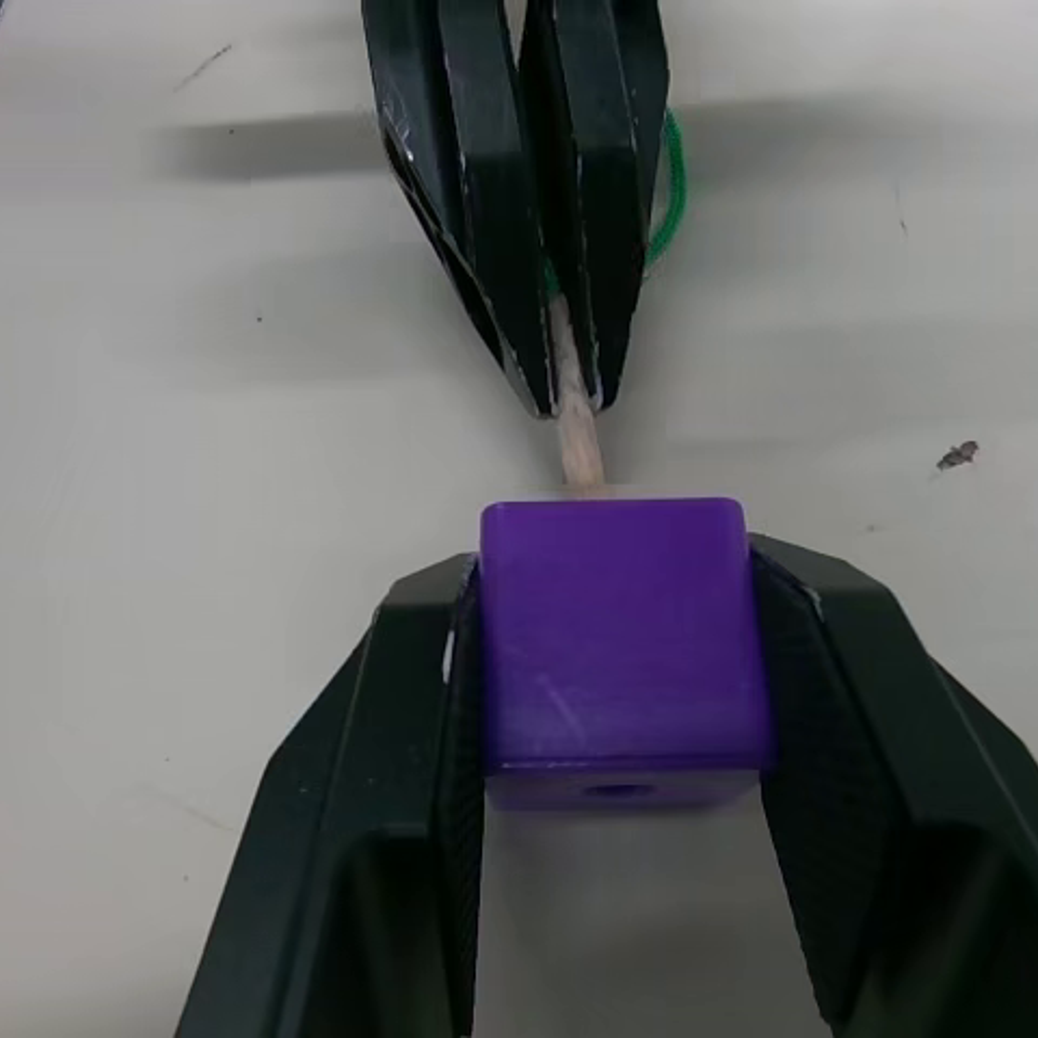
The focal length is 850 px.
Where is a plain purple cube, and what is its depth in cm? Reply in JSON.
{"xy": [626, 693], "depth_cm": 7.9}
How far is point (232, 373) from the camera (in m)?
0.127
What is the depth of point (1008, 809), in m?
0.059
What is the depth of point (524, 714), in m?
0.078
